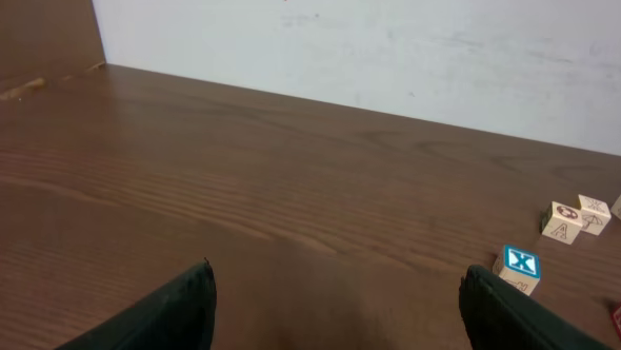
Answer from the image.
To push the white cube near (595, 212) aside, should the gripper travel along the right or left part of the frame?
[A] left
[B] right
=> [B]
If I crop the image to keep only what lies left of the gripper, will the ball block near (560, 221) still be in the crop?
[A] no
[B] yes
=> [A]
